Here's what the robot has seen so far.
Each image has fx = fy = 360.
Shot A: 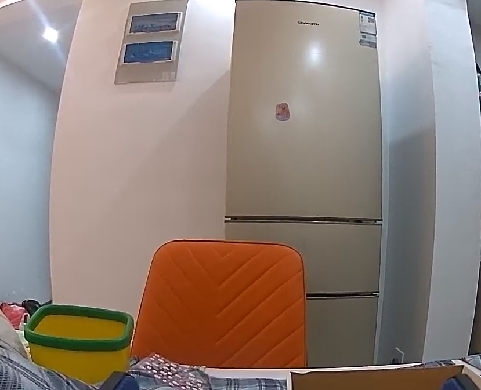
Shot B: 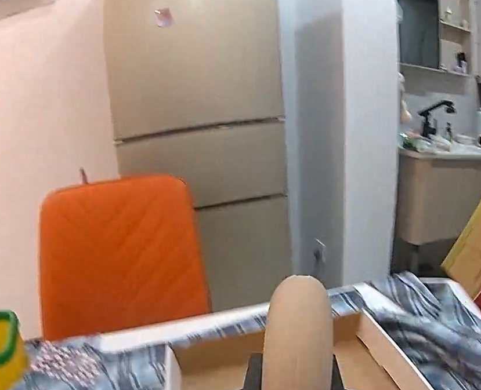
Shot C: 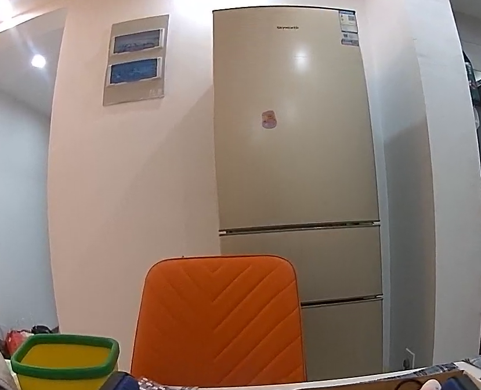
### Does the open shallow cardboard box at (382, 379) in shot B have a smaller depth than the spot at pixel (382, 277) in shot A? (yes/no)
yes

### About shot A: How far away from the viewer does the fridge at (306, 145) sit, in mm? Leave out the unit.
1130

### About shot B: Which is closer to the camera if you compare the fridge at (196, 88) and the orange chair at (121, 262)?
orange chair

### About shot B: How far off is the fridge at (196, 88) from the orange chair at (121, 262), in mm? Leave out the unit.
568

